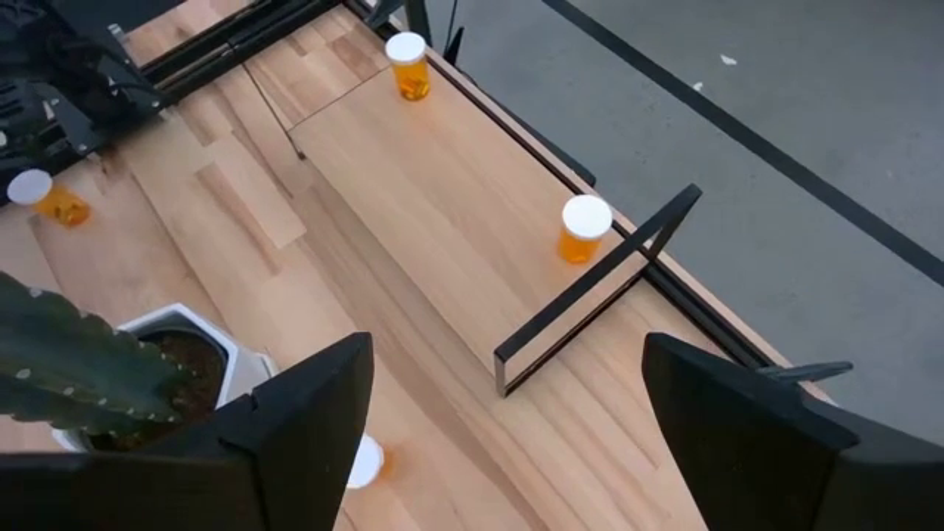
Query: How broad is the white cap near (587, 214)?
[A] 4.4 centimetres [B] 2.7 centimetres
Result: [A] 4.4 centimetres
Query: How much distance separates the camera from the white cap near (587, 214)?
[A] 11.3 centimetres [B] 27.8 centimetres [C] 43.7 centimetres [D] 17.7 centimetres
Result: [C] 43.7 centimetres
